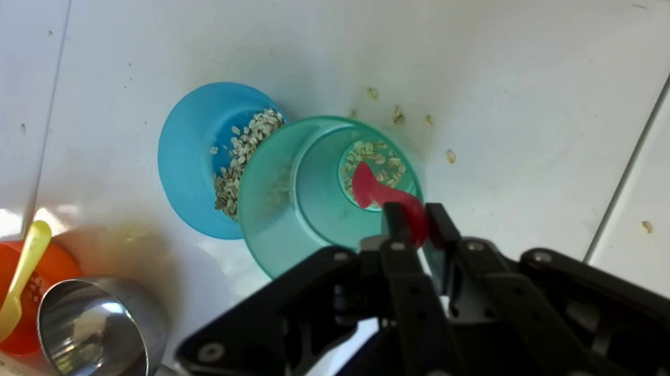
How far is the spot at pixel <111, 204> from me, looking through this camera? 401 millimeters
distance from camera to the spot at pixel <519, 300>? 94 millimeters
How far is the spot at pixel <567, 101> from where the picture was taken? 280 millimeters
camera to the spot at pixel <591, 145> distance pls 280 millimeters
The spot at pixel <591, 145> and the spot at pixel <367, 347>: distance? 266 millimeters
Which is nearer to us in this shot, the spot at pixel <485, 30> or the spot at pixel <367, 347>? the spot at pixel <367, 347>
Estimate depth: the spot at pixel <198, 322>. 387 millimeters
